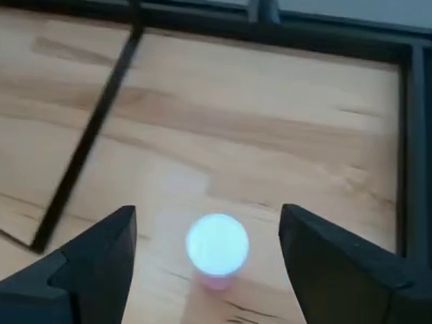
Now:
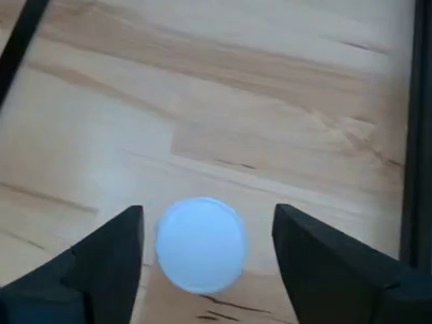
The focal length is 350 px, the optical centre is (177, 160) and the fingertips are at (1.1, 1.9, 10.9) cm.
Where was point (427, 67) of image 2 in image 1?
[408, 125]
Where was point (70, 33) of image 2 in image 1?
[133, 112]
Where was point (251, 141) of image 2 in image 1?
[268, 185]
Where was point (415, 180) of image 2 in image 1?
[403, 213]
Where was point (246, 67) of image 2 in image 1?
[264, 131]
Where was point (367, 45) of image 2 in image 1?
[361, 111]
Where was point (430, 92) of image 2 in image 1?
[410, 144]
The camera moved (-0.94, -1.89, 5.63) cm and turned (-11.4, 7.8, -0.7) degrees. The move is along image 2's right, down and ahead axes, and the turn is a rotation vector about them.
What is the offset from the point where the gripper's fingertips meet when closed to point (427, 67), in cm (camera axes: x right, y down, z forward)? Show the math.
Match in image 1: (408, 125)
Lens distortion: small
Corrected for the turn = (408, 125) rotated by (11.4, -7.8, 0.7) degrees = (353, 60)
Shift in x = 353 - 427 = -74 px
Pixels from centre = 353 - 177 = 176 px
Depth = (focal length × move right - pixels from centre × move ahead) / shift = (350 × (-0.94) - 176 × 5.63) / (-74) = (-329 - 990.88) / (-74) = -1319.88 / (-74) = 17.8 cm
Right of the camera ≈ 12.9 cm
Down from the camera ≈ -4.8 cm
From the fingertips = (right, down, depth) - fingertips = (12.9, -4.8, 17.8) - (1.1, 1.9, 10.9) = (11.8, -6.7, 6.9) cm
Would closing now pinch that exact spot? no
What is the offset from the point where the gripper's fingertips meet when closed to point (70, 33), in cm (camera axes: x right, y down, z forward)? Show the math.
Match in image 1: (133, 112)
Lens distortion: small
Corrected for the turn = (133, 112) rotated by (11.4, -7.8, 0.7) degrees = (81, 35)
Shift in x = 81 - 70 = 11 px
Pixels from centre = 81 - 177 = -96 px
Depth = (focal length × move right - pixels from centre × move ahead) / shift = (350 × (-0.94) - (-96) × 5.63) / 11 = (-329 - (-540.48)) / 11 = 211.48 / 11 = 19.2 cm
Right of the camera = (x - centre x) × depth / focal length = (70 - 177) × 19.2 / 350 = -5.9 cm
Down from the camera = (y - centre y) × depth / focal length = (33 - 160) × 19.2 / 350 = -7.0 cm
From the fingertips = (right, down, depth) - fingertips = (-5.9, -7.0, 19.2) - (1.1, 1.9, 10.9) = (-7.0, -8.9, 8.3) cm
Would closing now pinch that exact spot? no
